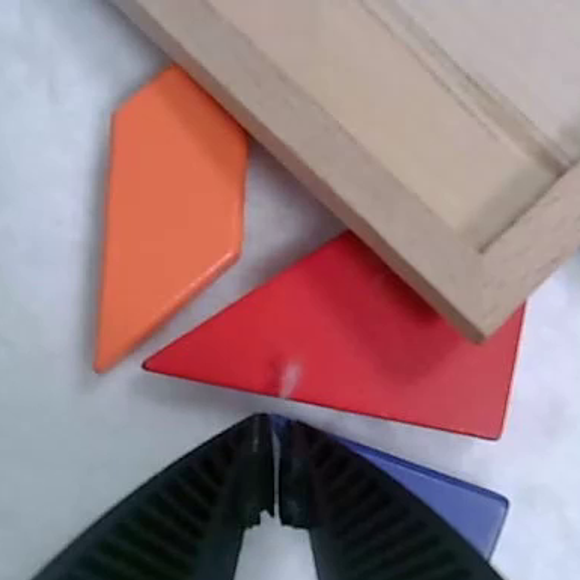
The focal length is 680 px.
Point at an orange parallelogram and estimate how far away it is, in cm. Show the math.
Location: (169, 213)
Opposite edges: (166, 323), (184, 72)
Size in the image = √((184 − 166)² + (323 − 72)²) = 252 px
Real size ≈ 5.0 cm
Depth = focal length × real size ÷ size in the image = 680 × 5.0 ÷ 252 = 13.5 cm
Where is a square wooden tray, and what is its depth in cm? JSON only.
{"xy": [488, 137], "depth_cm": 13.2}
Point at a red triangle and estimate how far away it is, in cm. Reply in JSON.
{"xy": [356, 339], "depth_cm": 13.6}
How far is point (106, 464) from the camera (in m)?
0.14
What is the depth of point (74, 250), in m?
0.14
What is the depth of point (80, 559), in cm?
9.4
